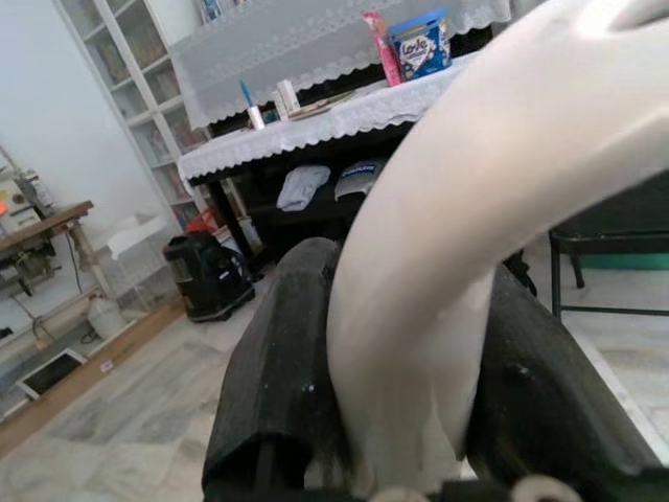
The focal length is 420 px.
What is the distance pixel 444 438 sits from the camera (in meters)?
0.062

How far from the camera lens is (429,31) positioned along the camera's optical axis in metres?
1.180

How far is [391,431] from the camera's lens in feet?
0.200

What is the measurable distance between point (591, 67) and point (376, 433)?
0.191 ft

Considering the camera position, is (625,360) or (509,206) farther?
(625,360)

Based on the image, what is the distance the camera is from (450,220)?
6.0 cm

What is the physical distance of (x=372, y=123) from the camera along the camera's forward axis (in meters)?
1.325

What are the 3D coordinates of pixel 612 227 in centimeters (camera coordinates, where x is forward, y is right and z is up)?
(85.5, 56.9, 2.8)

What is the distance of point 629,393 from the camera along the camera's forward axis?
902 mm

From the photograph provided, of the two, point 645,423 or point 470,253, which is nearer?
point 470,253

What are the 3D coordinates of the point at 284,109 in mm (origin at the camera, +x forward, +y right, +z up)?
(1590, -190, 502)

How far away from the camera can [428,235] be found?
2.41 inches

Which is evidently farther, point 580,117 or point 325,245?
point 325,245

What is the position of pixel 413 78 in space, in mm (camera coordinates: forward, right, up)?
(1274, 239, 495)

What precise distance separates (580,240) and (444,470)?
935mm

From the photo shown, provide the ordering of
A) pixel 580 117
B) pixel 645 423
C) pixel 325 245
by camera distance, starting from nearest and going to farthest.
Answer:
pixel 580 117
pixel 325 245
pixel 645 423

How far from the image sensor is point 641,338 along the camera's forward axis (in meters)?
1.005

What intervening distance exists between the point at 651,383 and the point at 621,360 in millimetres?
74

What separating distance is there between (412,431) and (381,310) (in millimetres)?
18

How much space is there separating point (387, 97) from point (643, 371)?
0.963 metres

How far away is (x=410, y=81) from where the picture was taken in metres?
1.277

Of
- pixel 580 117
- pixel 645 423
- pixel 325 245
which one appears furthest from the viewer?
pixel 645 423

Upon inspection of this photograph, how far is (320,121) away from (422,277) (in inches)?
55.59
